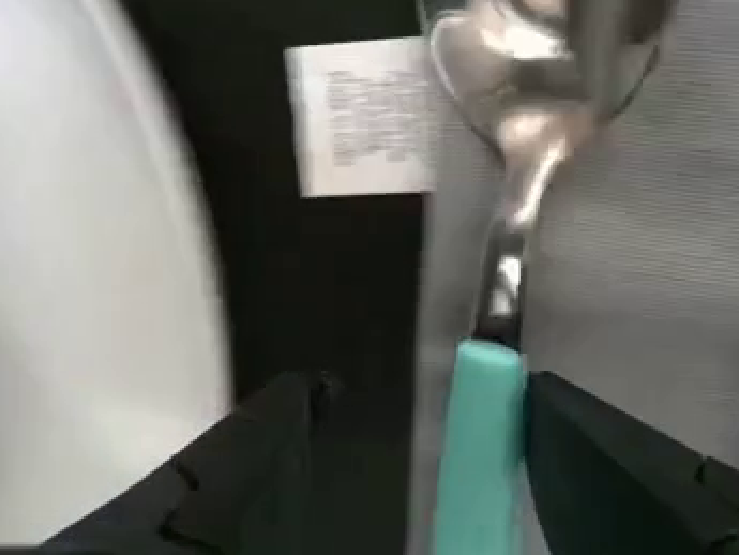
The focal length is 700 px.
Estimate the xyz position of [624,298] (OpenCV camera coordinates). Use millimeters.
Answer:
(39, 3, 108)

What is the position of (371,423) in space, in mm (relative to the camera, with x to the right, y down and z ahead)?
(0, 26, 126)

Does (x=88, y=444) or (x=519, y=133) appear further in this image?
(x=88, y=444)

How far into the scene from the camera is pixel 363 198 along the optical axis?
0.379ft

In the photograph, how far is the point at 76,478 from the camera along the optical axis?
0.145 m

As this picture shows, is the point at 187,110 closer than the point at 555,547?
No

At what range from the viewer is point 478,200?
0.110 m

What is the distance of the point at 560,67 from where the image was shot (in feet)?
0.323

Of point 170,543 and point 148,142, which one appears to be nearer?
point 170,543

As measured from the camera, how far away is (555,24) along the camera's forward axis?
97mm

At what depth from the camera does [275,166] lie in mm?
118

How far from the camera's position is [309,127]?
115mm

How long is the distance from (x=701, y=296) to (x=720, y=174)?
0.018 m

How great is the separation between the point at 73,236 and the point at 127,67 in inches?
1.34

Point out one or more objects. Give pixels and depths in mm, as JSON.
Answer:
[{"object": "white label", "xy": [360, 118], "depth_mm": 112}, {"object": "spoon", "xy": [478, 466], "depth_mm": 107}]

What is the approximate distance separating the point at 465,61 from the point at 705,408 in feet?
0.215

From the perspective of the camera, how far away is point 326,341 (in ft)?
0.408

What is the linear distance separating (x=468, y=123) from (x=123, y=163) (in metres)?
0.062
